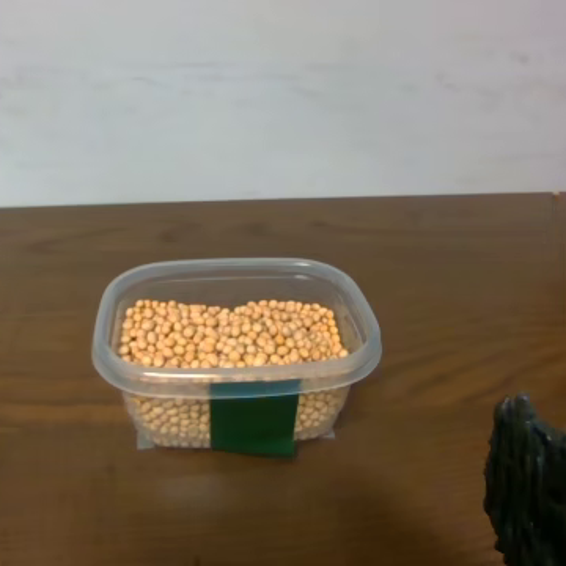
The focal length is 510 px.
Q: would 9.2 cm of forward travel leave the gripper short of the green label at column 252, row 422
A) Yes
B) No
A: A
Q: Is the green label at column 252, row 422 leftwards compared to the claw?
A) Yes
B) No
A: B
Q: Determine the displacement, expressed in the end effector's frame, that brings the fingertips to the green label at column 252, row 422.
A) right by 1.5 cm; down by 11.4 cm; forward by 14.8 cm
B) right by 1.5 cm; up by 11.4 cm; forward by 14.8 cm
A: A
